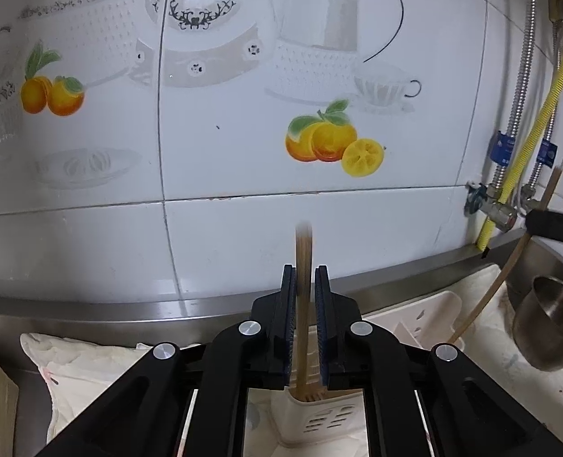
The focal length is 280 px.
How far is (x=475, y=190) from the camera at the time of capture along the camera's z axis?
1.019 ft

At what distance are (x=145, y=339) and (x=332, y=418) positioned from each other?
7.41 inches

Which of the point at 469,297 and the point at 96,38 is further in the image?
the point at 469,297

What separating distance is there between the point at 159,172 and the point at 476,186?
0.379m

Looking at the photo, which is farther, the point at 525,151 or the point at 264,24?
the point at 525,151

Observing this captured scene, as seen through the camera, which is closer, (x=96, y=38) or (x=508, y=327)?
(x=96, y=38)

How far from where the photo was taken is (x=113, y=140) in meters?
0.172

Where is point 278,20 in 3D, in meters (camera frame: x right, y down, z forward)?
(-0.005, -0.149, 0.159)

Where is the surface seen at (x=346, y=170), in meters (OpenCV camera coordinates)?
(0.060, -0.053, 0.244)

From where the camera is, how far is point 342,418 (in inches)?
7.67

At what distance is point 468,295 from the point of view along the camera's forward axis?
0.382 meters

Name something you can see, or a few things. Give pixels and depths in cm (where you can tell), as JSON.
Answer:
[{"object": "upright brown chopstick", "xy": [303, 255]}, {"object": "white slotted utensil holder", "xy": [325, 413], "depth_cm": 17.3}, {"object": "tiled wall", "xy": [257, 94], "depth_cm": 18.7}, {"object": "steel pot", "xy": [558, 327]}]

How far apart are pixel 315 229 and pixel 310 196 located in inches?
1.50

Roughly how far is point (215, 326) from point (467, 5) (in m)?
0.435

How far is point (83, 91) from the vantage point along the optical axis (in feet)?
0.474

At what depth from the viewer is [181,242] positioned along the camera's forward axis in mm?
235

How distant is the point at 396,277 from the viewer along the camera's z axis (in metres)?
0.323

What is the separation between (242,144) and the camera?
0.672 ft
